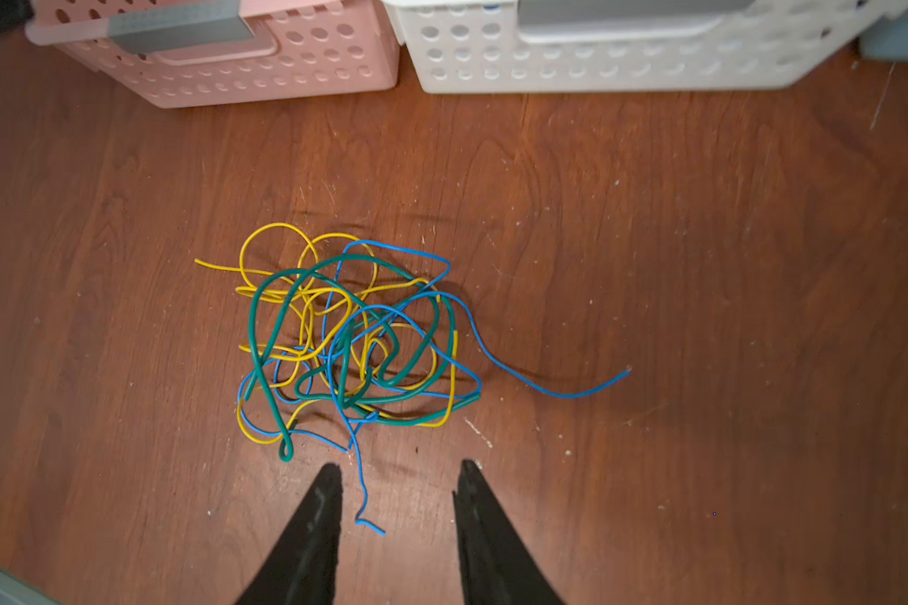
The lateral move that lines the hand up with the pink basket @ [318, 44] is 4.7 cm left.
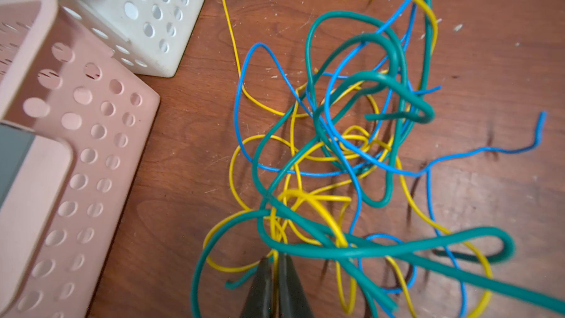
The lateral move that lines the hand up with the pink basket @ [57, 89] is 10.9 cm left.
